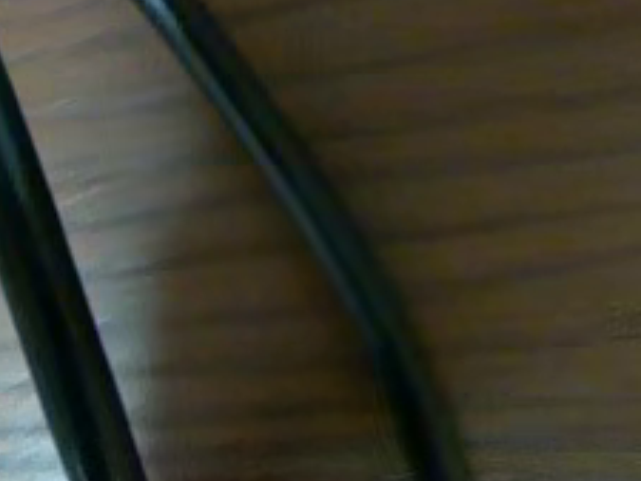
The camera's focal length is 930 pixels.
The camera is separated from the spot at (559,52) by 84 millimetres.
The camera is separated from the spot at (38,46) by 89 millimetres.
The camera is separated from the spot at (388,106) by 86 millimetres.
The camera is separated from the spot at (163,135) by 89 millimetres.
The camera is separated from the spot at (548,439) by 89 millimetres.
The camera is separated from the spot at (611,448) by 89 millimetres.
